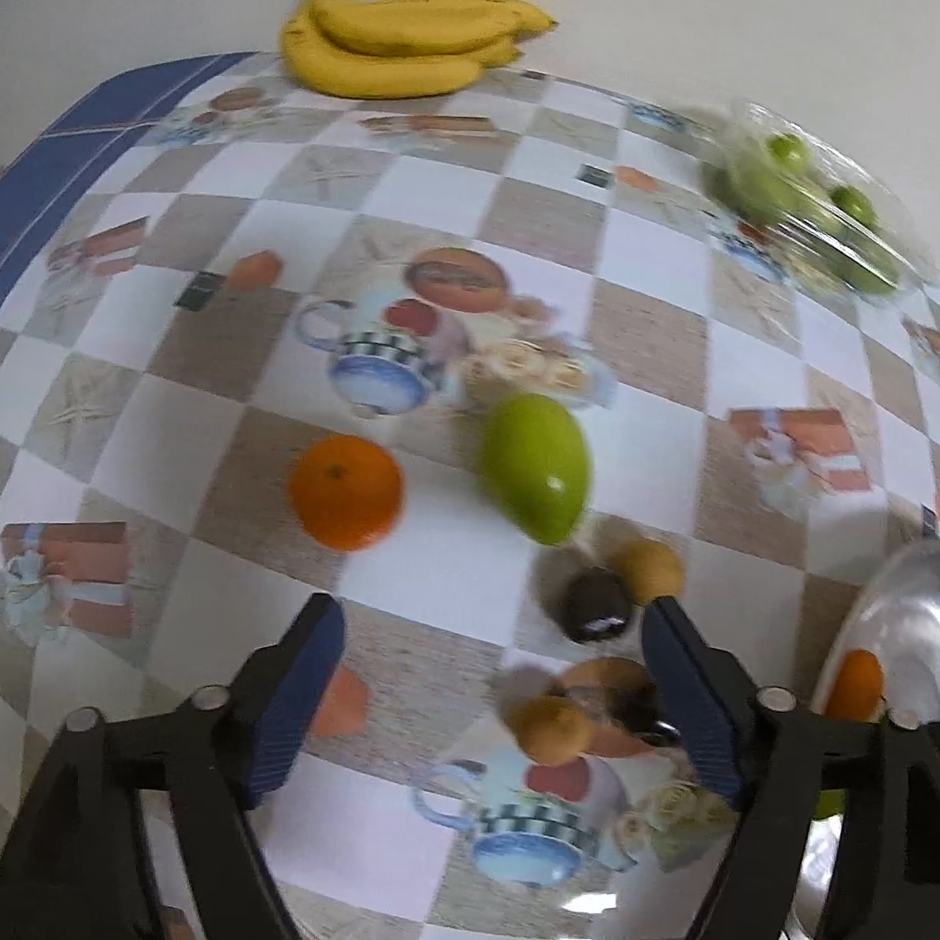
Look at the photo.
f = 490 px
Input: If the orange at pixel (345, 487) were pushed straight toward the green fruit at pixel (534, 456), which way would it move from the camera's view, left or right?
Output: right
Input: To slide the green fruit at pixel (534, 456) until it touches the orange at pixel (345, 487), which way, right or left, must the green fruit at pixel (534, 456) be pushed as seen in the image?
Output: left
